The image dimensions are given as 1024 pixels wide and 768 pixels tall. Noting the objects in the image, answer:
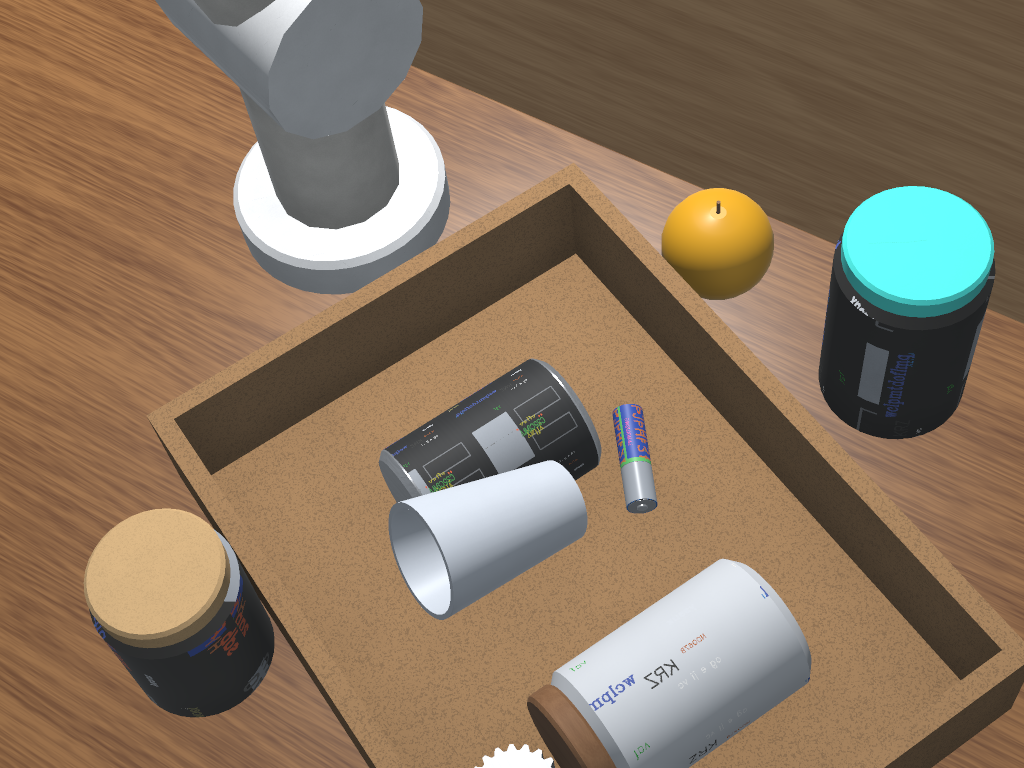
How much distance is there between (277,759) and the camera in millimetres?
890

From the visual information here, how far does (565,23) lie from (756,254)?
1.546ft

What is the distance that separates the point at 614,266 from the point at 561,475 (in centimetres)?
18.0

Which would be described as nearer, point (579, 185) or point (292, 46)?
point (292, 46)

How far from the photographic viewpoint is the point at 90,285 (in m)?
1.075

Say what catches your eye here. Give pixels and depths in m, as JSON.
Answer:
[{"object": "jar", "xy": [179, 612], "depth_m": 0.819}, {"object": "cup", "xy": [483, 534], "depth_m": 0.833}]

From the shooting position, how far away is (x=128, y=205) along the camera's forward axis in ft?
3.635

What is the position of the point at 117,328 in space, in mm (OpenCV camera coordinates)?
(-257, -36, 1054)

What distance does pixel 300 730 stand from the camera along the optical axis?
0.897 metres

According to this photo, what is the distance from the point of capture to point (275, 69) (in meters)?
0.865

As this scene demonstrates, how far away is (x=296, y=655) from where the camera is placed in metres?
0.919

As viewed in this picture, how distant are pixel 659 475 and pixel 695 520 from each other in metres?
0.036

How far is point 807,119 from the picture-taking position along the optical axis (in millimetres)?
1300

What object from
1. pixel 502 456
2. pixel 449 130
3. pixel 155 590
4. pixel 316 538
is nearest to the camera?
pixel 155 590

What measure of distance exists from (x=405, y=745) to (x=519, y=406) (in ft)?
0.644

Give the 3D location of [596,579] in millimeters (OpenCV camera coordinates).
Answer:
(48, 112, 926)

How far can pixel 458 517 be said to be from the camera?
0.832 m

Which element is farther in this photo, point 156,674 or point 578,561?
point 578,561
